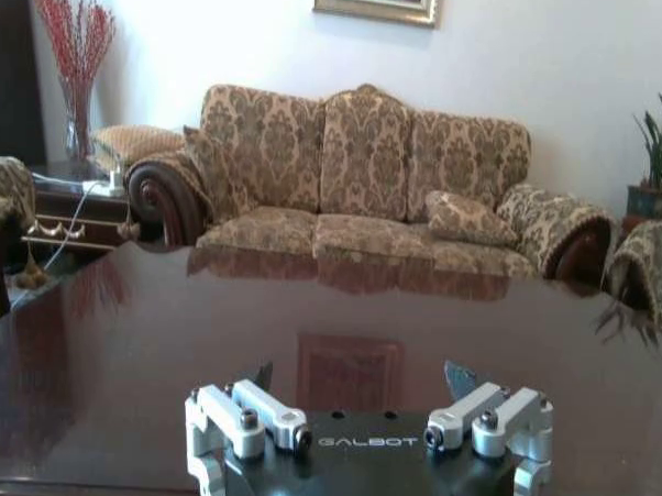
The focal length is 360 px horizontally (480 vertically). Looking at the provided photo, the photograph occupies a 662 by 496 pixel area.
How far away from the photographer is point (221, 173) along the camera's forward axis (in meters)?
1.82

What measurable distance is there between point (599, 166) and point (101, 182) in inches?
125.18

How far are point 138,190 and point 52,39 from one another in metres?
1.20

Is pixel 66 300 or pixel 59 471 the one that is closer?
pixel 59 471

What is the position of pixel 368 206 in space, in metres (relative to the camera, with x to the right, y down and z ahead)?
(0.239, -0.197, 2.224)

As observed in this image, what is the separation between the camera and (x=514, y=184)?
223.1cm

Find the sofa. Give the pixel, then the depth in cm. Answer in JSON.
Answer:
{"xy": [366, 171], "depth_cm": 222.2}

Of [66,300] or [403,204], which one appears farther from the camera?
[403,204]

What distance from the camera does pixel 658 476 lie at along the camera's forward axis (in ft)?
1.84

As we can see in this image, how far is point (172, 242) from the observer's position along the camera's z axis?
168.7 cm

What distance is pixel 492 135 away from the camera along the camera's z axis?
7.283 ft

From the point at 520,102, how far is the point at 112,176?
100.15 inches

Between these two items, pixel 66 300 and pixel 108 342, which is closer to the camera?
pixel 108 342

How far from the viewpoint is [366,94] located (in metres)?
2.31

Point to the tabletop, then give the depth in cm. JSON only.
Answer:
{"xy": [345, 348], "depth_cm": 81.5}

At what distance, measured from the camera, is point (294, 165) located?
221.7 cm

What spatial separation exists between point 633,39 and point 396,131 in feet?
5.69

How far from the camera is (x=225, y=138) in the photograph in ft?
7.15

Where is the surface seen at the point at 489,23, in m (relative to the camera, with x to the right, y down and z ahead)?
(1.073, -1.135, 2.386)
